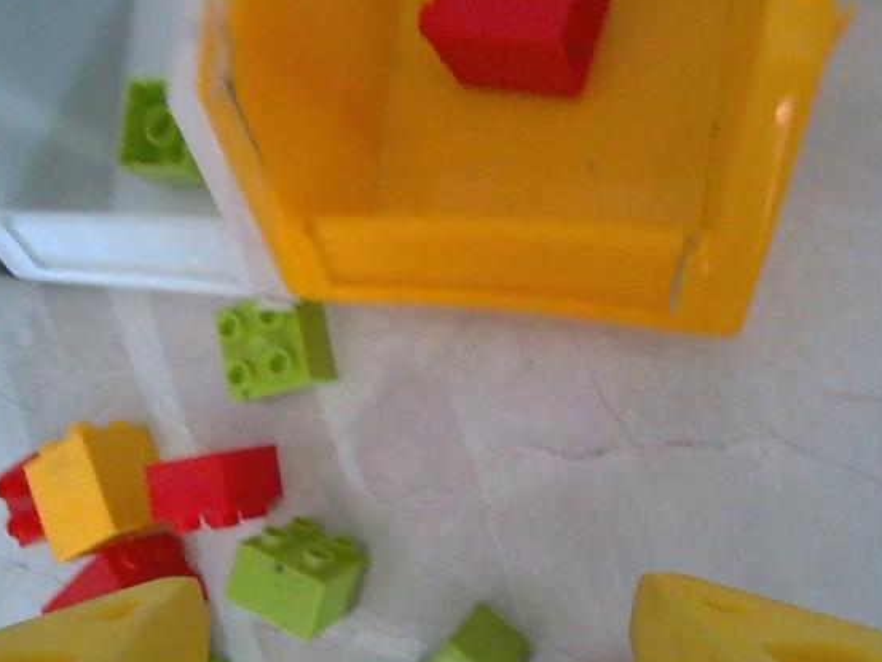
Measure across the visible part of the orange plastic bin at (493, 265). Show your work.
Actual span ≈ 12.9 cm
Opposite edges: (198, 161), (791, 161)
Span in the image = 791 − 198 = 593 px
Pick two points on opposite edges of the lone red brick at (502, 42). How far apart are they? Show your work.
Actual span ≈ 4.7 cm
Opposite edges: (428, 42), (597, 42)
Span in the image = 597 − 428 = 169 px
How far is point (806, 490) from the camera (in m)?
0.162
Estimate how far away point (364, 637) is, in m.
0.209
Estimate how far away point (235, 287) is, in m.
0.193
